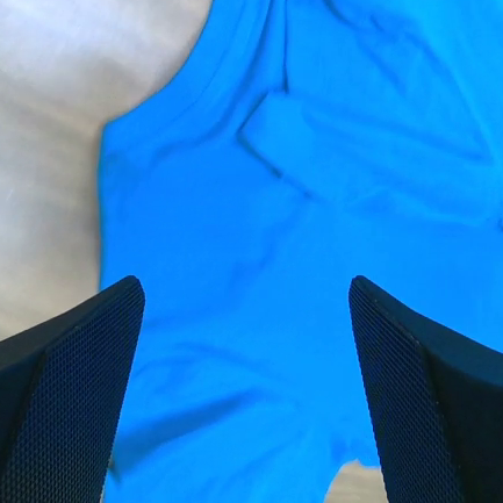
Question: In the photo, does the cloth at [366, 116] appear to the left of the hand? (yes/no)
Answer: No

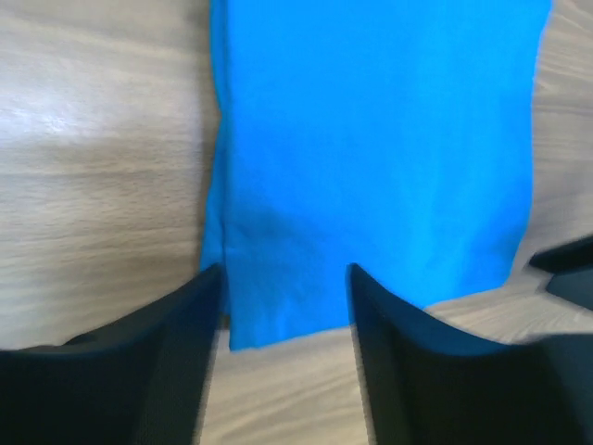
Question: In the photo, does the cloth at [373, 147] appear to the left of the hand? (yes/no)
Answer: No

